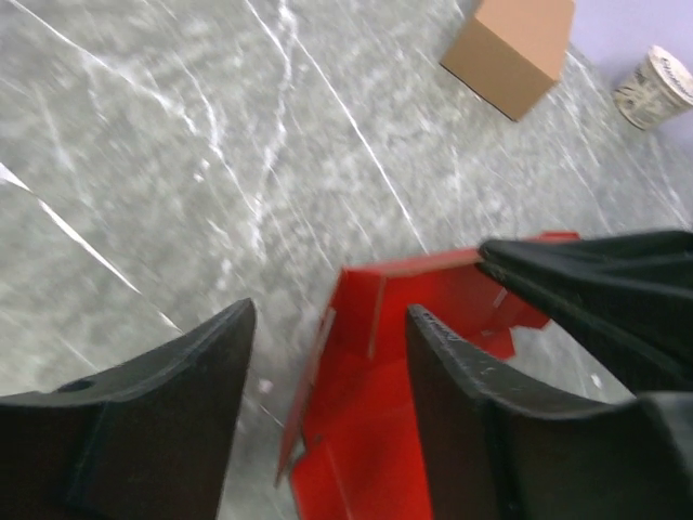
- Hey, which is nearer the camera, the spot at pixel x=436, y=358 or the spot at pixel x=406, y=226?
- the spot at pixel x=436, y=358
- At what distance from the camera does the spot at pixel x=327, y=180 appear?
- approx. 27.8cm
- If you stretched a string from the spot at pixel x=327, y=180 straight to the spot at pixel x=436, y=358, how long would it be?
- approx. 19.7cm
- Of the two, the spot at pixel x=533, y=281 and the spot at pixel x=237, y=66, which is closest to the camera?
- the spot at pixel x=533, y=281
